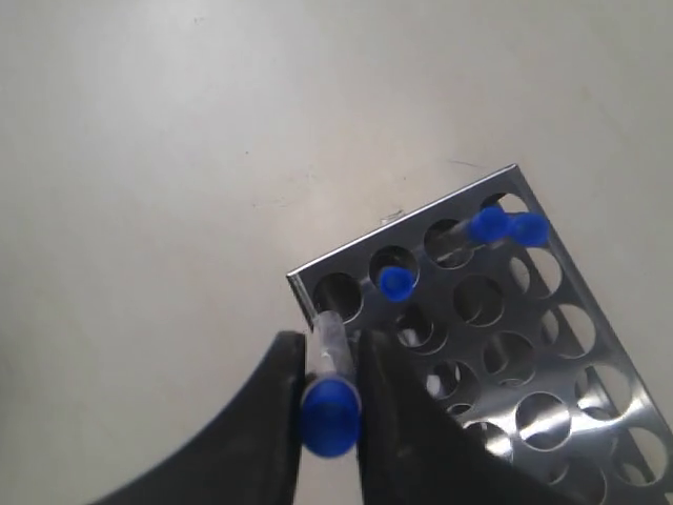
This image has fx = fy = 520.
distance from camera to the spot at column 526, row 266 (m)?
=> 0.212 meters.
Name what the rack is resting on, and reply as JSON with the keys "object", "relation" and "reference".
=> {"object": "metal rack", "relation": "on", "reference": "pale surface"}
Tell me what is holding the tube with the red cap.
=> The tube between the dark gripper fingers has a blue cap, not a red one.
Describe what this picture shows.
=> A dark gripper holds a blue-capped tube beside a shiny metal rack with round holes, which holds a few more blue-capped tubes and sits on a pale surface.
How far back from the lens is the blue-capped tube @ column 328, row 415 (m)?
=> 0.089 meters.
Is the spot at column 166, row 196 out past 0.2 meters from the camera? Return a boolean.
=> True
